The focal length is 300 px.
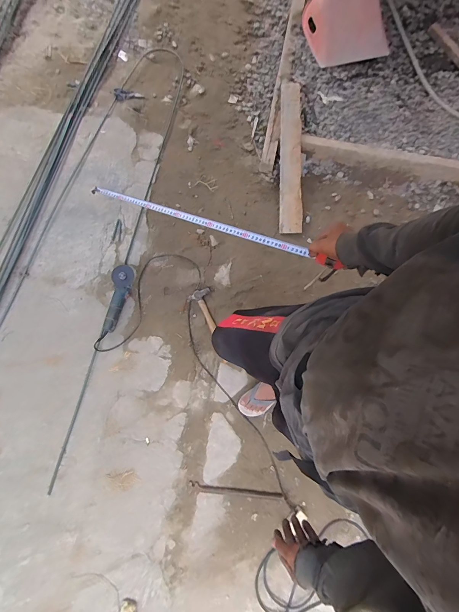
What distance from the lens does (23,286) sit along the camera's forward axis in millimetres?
1422

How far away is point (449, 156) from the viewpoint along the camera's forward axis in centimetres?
149.3

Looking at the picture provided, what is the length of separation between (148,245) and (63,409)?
0.838m

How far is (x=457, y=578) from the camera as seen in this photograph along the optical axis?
0.156m

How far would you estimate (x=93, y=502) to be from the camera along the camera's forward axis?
1268 mm

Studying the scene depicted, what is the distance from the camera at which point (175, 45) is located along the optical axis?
68.08 inches

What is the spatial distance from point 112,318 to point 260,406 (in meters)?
0.767

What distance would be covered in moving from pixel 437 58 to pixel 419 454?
7.587ft

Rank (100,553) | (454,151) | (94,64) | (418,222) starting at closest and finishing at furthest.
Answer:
(418,222) → (100,553) → (454,151) → (94,64)

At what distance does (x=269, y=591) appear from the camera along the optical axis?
1217 mm

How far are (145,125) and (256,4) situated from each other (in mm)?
1083

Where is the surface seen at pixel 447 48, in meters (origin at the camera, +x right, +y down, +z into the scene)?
(1.203, -1.418, 1.673)

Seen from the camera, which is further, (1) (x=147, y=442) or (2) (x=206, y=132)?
(2) (x=206, y=132)

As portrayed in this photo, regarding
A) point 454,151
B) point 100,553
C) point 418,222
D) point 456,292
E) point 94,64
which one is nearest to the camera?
point 456,292

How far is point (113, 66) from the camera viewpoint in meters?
1.693

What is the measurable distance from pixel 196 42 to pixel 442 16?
1.413m

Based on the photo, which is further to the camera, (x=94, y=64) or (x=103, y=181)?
(x=94, y=64)

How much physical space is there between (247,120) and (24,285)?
4.605 feet

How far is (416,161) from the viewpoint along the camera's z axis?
1.496m

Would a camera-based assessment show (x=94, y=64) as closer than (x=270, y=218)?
No

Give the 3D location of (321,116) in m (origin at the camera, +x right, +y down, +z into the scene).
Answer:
(0.462, -0.955, 1.530)

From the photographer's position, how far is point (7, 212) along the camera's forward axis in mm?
1493

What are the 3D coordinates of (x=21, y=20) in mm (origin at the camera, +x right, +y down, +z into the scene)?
(-1184, -1624, 1727)
